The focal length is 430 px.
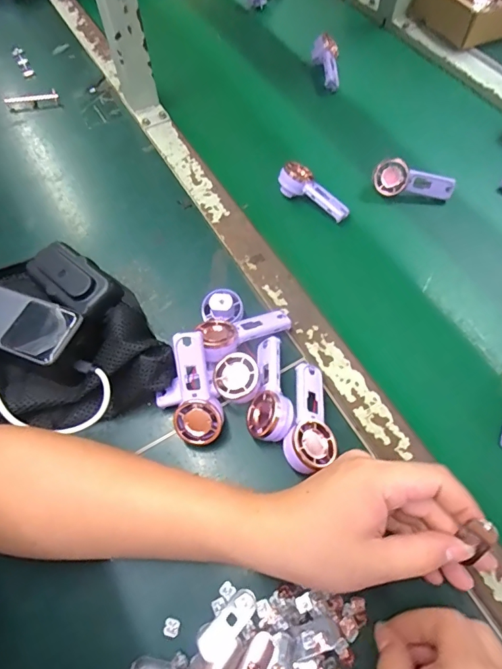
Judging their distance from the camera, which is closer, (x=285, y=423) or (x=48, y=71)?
(x=285, y=423)

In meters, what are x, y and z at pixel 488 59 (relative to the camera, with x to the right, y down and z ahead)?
(0.346, -0.401, 0.626)

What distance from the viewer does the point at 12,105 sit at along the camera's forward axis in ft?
1.888

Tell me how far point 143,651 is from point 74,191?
46.3cm

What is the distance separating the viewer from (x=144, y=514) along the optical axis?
0.292 meters

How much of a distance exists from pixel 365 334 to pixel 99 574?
0.332 metres

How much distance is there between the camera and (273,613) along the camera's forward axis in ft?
1.050

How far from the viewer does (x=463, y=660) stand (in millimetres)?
238

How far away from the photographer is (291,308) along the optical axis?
44.0cm

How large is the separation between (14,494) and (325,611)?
0.232 meters

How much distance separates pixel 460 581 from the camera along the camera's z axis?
30.6 centimetres

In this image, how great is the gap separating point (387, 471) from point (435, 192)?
1.187 ft

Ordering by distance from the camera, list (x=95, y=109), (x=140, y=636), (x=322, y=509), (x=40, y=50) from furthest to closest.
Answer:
(x=40, y=50)
(x=95, y=109)
(x=140, y=636)
(x=322, y=509)

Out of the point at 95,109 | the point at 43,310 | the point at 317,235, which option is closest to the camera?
the point at 43,310

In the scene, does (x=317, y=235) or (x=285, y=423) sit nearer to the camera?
(x=285, y=423)

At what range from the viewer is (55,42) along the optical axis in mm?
644

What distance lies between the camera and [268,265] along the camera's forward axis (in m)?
0.465

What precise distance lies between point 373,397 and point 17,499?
29.1 centimetres

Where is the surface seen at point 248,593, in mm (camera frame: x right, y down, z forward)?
(-2, 192, 328)

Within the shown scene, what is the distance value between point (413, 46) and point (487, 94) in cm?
15.1

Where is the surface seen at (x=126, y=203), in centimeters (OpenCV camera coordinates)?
(-14.7, -15.4, 50.5)

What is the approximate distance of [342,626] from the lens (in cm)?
31.3

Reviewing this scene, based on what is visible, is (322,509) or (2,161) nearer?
(322,509)
